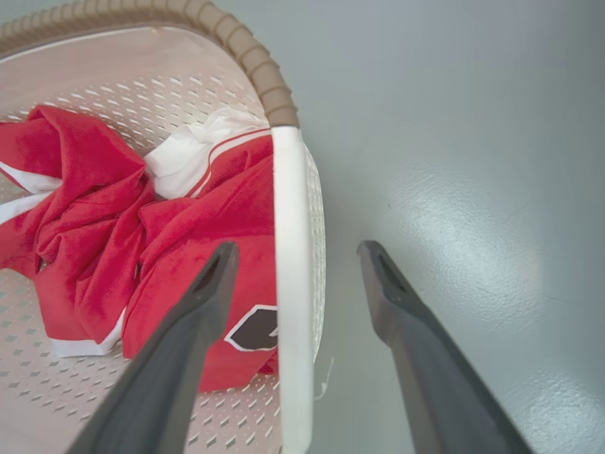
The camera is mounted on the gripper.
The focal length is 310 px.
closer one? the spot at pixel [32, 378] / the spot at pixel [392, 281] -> the spot at pixel [392, 281]
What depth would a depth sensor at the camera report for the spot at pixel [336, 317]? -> approximately 23.7 centimetres
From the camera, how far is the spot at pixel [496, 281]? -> approximately 21.2 centimetres
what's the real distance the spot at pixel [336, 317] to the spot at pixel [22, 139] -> approximately 24.6 centimetres
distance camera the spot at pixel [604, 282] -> approximately 19.4 centimetres
